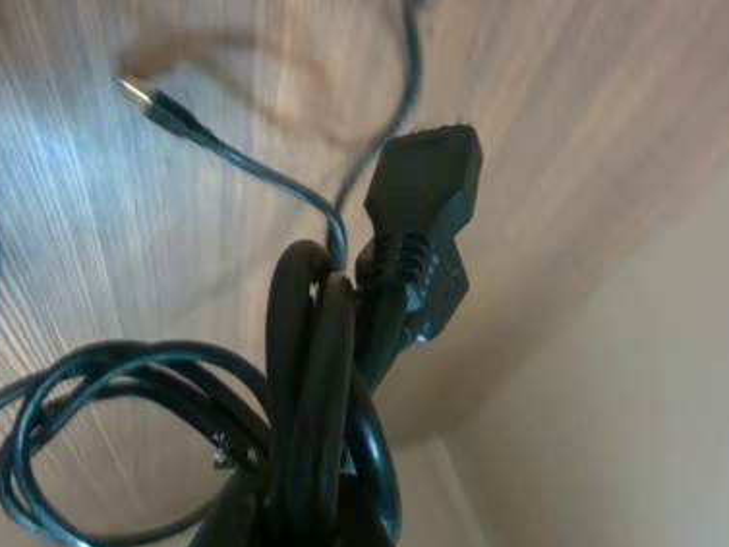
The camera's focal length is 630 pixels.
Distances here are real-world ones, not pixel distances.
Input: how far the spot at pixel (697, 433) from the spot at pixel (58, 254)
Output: 22.6 in
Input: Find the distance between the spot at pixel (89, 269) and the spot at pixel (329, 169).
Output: 5.6 in
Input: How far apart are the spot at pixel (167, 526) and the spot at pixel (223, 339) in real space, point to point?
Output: 25.0 in
